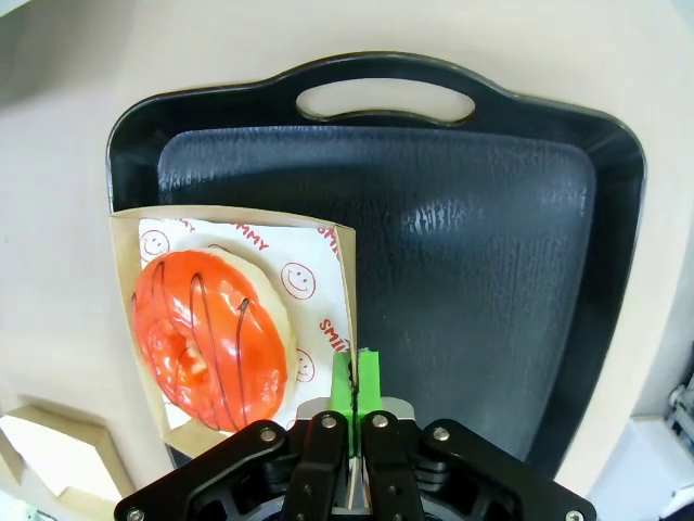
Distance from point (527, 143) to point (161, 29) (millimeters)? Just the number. 211
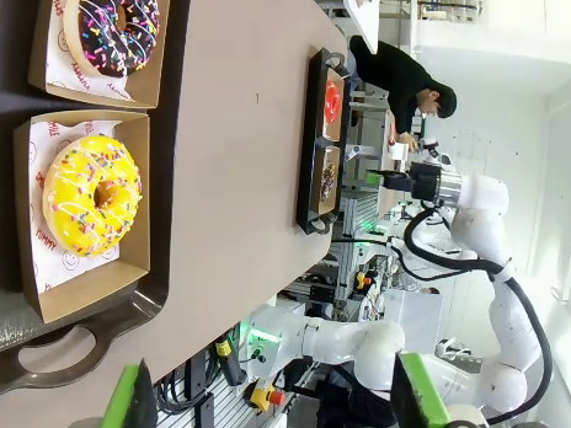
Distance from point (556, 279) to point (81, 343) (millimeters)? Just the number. 4731
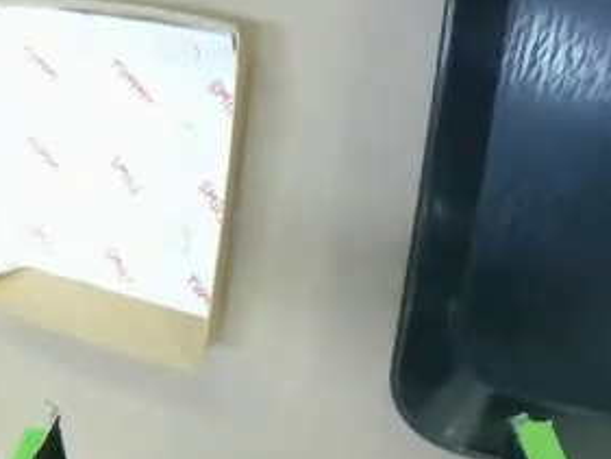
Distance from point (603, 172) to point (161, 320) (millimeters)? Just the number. 197
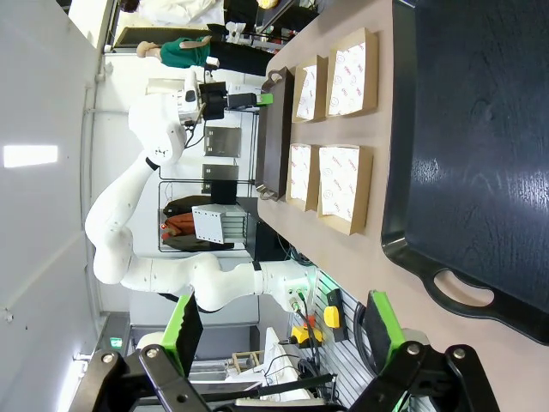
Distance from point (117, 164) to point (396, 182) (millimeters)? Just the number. 4322
